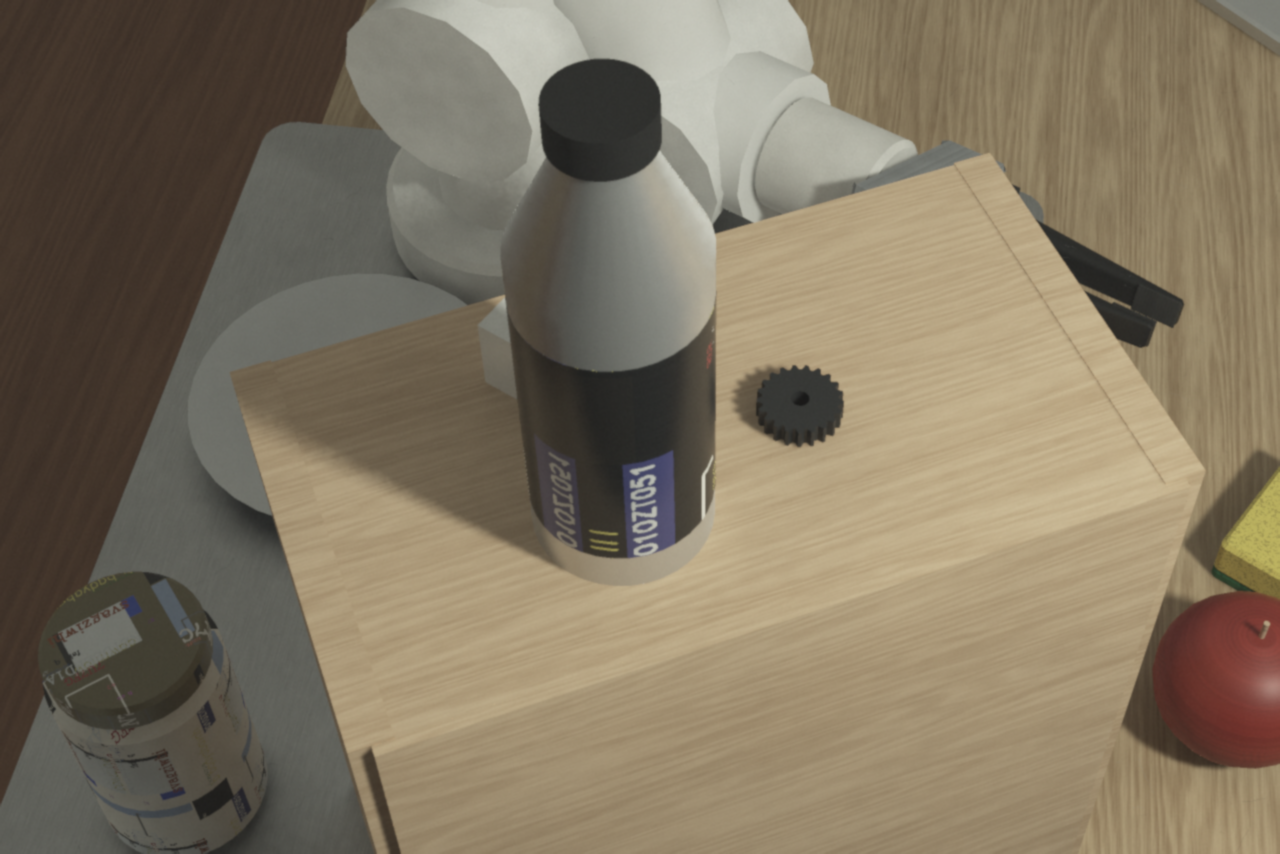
Between the jar located at (153, 713) and the gear located at (799, 406), the one that comes first in depth is the gear.
Between the bottle located at (613, 334) and pixel (919, 703), the one that comes first in depth is the bottle located at (613, 334).
Between pixel (790, 485) and pixel (1247, 28), the one that comes first in depth is pixel (790, 485).
